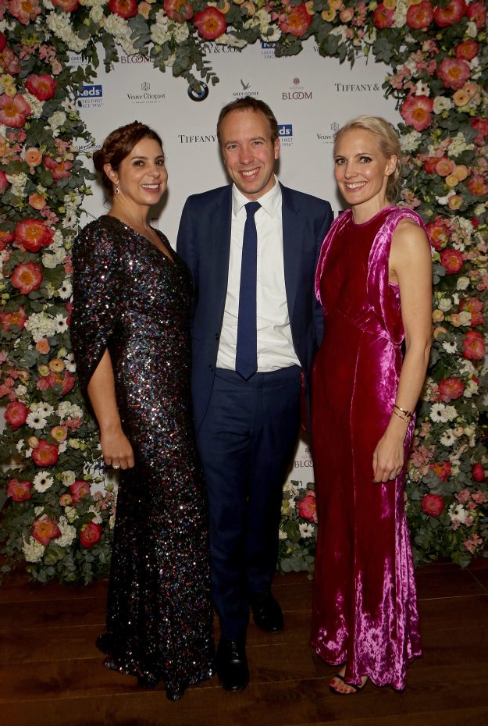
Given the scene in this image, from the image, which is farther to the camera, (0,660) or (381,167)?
(0,660)

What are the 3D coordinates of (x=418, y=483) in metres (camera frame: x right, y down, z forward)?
(0.87, 0.60, 3.21)

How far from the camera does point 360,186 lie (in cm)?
209

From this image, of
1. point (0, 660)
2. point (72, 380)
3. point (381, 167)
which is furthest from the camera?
point (72, 380)

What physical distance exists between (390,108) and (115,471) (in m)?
2.21

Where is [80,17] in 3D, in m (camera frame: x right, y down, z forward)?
(-0.72, -1.52, 2.81)

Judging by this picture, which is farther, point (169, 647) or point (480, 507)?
point (480, 507)

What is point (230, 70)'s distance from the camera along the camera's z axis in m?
2.95

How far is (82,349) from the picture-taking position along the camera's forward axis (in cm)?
205

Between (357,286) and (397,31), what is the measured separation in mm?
1476

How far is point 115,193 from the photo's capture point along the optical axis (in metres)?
2.21

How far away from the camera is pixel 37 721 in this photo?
2246 millimetres

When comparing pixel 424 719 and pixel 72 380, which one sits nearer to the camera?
pixel 424 719

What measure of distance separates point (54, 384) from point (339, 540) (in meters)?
1.54

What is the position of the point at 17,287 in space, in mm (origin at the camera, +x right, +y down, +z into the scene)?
(-1035, -345, 2925)

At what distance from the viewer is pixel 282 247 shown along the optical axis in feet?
7.77

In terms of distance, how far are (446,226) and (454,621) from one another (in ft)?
5.72

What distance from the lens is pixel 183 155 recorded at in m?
3.03

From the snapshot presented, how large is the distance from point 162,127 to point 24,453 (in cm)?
168

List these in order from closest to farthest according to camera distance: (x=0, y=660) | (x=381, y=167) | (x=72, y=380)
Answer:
(x=381, y=167)
(x=0, y=660)
(x=72, y=380)

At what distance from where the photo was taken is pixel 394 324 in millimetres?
2058

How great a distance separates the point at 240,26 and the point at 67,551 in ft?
8.44

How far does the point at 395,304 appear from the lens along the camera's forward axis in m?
2.05
